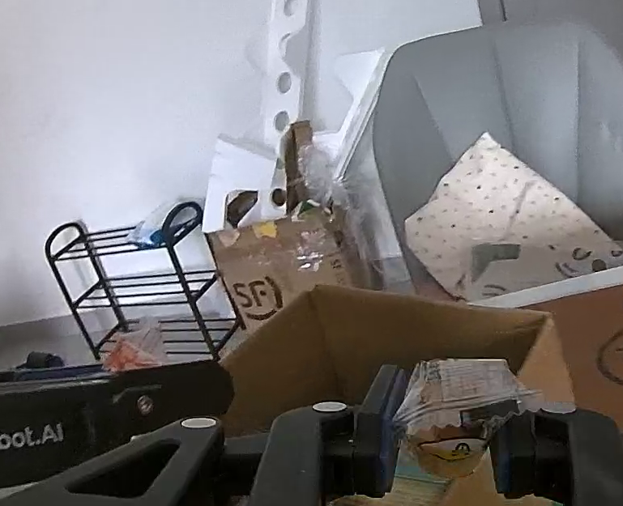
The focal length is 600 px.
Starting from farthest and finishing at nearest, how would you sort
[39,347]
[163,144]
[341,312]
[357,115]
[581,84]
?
[39,347] > [163,144] > [357,115] > [581,84] > [341,312]

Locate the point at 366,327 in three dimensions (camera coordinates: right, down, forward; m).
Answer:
(0.031, 0.042, 0.345)

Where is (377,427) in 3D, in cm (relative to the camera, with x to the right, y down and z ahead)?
(1.0, 3.0, 10.1)

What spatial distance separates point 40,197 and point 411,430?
7.906ft

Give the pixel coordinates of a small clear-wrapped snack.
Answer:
(462,405)

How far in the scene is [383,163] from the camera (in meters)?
0.974

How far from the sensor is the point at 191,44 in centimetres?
186.4

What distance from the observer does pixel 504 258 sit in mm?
889

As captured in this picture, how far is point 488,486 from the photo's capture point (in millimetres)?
209

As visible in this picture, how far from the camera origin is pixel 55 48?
196.5 cm

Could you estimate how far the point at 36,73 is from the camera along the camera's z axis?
6.622 feet

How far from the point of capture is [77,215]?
2227 millimetres

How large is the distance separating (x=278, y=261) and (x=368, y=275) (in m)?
0.307

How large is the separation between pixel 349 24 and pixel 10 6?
4.237ft

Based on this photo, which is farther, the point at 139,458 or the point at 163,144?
the point at 163,144

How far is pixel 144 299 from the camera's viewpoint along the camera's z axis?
226.9 cm

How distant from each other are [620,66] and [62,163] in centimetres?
193.7

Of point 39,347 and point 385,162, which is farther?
point 39,347
